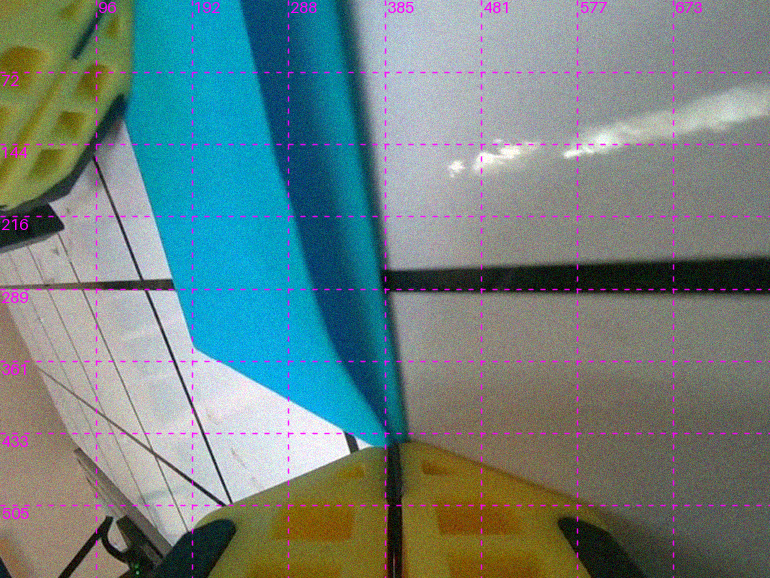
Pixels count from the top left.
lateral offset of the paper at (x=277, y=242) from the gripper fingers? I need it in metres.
Left by 0.024 meters
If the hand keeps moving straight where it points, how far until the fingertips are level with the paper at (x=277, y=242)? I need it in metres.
0.022 meters
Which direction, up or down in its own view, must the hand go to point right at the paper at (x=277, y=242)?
Up
